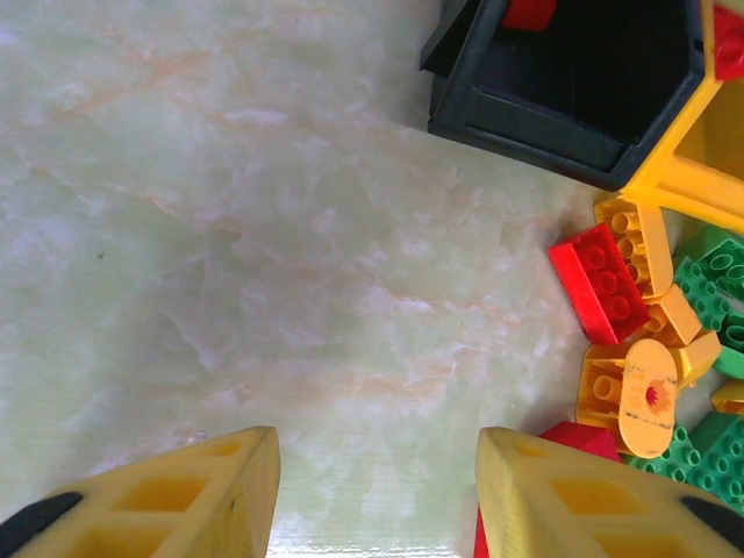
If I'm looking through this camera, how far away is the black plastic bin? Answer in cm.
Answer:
29cm
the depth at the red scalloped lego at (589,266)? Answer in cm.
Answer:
26cm
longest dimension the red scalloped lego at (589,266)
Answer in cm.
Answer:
6cm
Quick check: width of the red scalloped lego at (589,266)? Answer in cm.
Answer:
4cm
